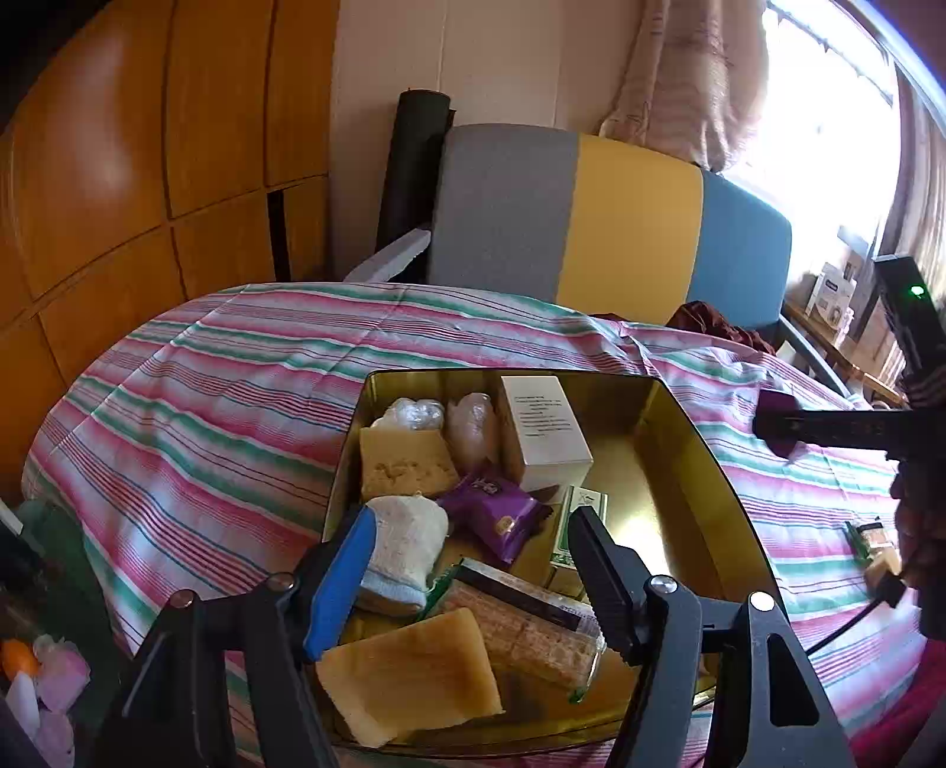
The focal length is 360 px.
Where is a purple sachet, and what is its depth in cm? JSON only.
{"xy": [488, 505], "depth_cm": 22.7}
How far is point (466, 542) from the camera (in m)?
0.232
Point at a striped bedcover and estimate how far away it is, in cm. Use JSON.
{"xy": [192, 449], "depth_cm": 27.5}
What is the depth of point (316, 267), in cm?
116.7
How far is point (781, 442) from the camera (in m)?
0.164
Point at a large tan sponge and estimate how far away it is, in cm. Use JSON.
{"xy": [425, 676], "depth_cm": 12.4}
